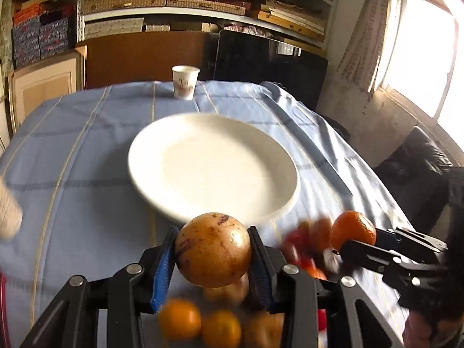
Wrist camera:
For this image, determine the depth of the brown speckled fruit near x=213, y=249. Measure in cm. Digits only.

9.3

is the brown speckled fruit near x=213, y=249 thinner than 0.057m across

yep

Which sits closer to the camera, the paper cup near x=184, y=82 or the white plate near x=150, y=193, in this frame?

white plate

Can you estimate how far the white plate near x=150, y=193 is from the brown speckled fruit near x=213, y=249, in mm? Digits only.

154

